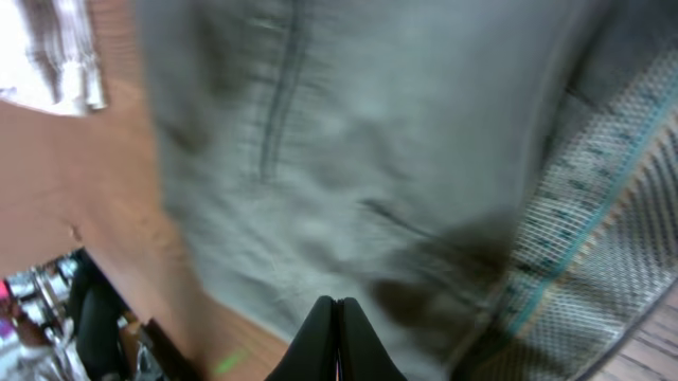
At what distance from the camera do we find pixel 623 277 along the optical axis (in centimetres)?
10.0

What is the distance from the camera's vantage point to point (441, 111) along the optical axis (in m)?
0.123

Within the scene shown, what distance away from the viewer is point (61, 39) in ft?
1.178

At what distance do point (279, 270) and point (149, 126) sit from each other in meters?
0.177

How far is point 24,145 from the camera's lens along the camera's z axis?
0.691 metres

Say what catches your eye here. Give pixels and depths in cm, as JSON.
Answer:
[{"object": "grey fabric", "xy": [350, 159], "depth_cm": 15.7}]

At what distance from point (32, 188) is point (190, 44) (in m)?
0.794

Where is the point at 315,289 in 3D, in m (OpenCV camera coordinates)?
(-0.012, 0.059, 0.203)

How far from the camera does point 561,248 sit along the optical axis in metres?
0.109

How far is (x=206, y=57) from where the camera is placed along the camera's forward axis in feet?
0.688

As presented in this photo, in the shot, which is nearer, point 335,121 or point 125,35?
point 335,121

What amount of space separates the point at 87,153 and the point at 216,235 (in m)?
0.340

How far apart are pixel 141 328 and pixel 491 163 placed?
562 mm

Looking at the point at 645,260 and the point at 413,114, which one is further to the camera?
the point at 413,114

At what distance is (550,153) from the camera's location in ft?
0.340

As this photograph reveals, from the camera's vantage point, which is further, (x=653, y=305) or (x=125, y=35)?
(x=125, y=35)

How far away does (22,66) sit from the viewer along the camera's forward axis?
388 millimetres

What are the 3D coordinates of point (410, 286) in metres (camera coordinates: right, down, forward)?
(0.034, 0.044, 0.155)
